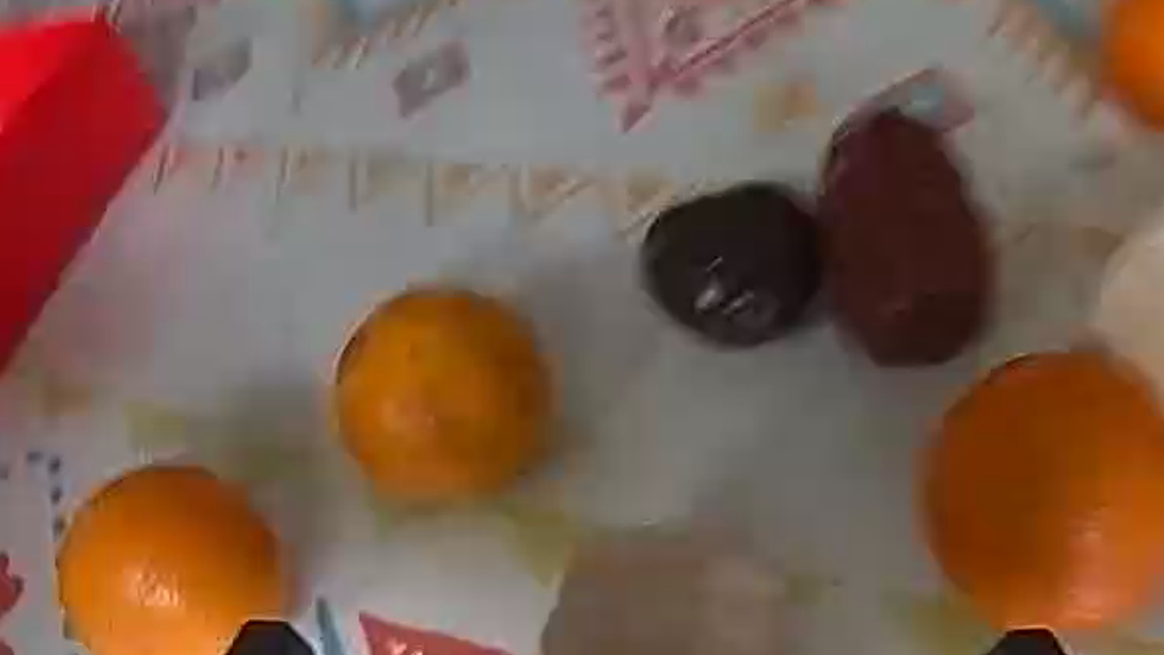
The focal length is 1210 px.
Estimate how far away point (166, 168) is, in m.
0.278
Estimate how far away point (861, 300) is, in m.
0.169
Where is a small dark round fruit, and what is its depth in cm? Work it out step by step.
Location: (730, 259)
Endpoints: (650, 290), (822, 247)
Size in the image = sqrt((822 - 650)^2 + (290 - 247)^2) = 177 px
Physical size: about 2.7 cm
Depth = focal length * physical size / size in the image = 1210 * 2.7 / 177 = 18.5 cm
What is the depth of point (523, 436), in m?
0.176
